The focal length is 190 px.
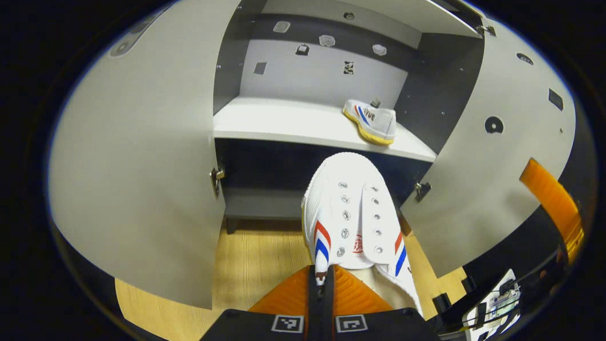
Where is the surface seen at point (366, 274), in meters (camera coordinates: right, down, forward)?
(0.047, 0.090, 0.112)

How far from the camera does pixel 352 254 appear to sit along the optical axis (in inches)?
4.73

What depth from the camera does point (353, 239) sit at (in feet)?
0.406

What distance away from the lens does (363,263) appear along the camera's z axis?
0.116 m

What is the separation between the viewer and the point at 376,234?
4.78 inches

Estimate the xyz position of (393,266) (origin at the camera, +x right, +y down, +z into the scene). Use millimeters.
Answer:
(65, 80, 104)

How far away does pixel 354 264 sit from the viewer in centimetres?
11.5

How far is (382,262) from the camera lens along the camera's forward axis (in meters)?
0.108

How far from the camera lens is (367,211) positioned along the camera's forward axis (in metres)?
0.129

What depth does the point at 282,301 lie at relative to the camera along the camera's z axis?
0.211 feet

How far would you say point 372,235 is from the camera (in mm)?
120
